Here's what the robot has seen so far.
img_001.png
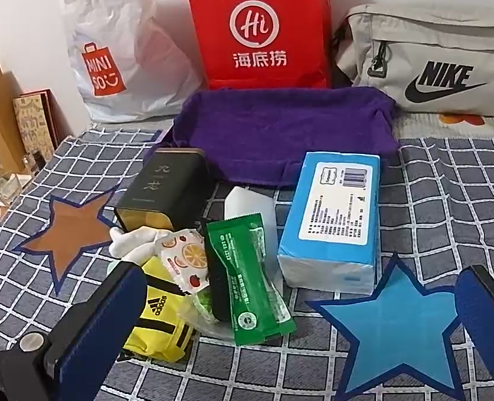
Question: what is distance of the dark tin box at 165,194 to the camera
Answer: Depth: 41.2 cm.

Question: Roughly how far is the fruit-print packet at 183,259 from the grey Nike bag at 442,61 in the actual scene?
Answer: About 48.5 cm apart.

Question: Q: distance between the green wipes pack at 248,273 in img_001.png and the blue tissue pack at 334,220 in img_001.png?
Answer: That's roughly 9.7 cm.

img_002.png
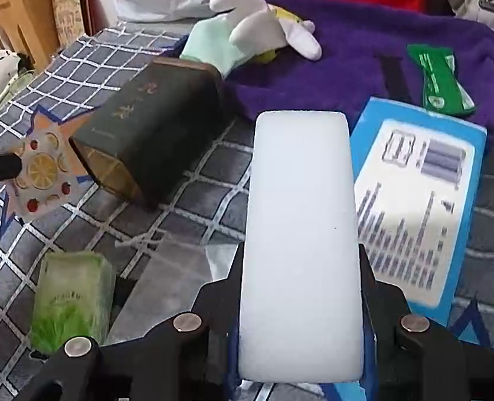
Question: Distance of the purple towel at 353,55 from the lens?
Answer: Its depth is about 36.6 cm.

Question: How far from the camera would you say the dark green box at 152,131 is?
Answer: The dark green box at 152,131 sits about 25.9 cm away.

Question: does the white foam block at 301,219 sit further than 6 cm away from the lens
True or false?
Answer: true

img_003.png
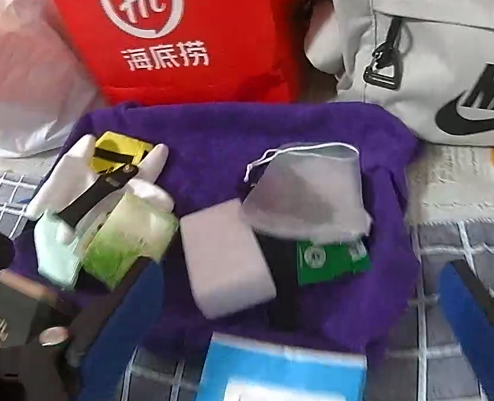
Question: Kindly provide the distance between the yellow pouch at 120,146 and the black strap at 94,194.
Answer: Roughly 7.5 cm.

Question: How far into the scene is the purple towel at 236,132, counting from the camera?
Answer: I'd say 34.9 cm.

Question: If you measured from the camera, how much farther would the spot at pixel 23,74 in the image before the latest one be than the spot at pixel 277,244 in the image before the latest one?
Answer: Roughly 94.0 cm.

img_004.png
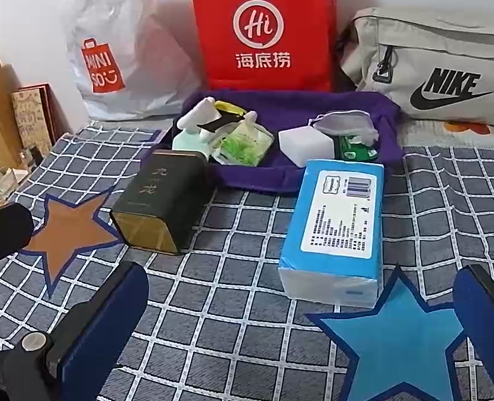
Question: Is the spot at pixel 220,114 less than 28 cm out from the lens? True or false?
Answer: false

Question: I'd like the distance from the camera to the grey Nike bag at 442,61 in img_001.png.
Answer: It's 48.9 cm away.

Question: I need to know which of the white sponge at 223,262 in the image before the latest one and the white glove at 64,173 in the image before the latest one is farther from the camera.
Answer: The farther one is the white glove.

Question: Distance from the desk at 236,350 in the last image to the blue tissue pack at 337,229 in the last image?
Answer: 14.9 cm

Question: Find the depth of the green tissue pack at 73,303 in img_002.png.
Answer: Somewhere near 22.2 cm.

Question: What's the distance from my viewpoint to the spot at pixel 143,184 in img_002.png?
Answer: Roughly 26.5 cm from the viewpoint.

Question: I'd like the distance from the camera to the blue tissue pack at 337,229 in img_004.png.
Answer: Roughly 33.5 cm from the viewpoint.

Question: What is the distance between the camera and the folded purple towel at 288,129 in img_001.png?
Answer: Roughly 57.3 cm from the viewpoint.

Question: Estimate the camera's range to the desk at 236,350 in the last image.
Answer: Its depth is about 31.9 cm.

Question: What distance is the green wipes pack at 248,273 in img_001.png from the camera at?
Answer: 33.4 cm, roughly.

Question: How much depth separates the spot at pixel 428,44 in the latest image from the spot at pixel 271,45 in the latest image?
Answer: The gap is 8.3 cm.

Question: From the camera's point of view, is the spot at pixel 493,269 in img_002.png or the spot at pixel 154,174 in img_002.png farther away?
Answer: Probably the spot at pixel 154,174 in img_002.png.

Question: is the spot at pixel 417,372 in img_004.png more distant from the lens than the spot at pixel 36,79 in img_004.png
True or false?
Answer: false

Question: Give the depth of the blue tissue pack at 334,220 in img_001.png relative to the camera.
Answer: I'd estimate 34.6 cm.

